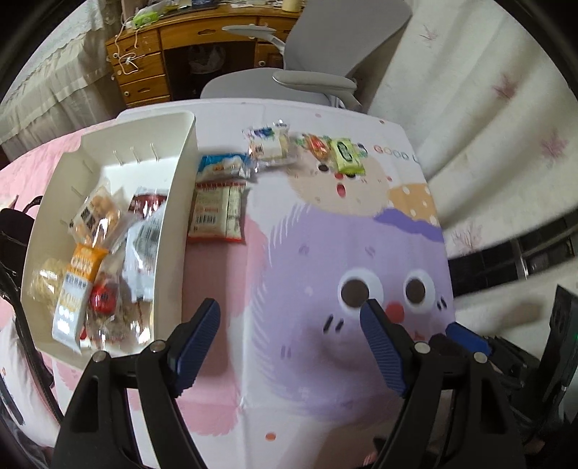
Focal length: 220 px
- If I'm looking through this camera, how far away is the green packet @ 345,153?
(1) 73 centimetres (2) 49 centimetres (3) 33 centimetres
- (3) 33 centimetres
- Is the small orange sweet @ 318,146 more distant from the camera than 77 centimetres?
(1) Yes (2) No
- (2) No
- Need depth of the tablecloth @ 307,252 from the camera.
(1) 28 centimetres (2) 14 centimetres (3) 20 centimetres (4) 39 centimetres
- (1) 28 centimetres
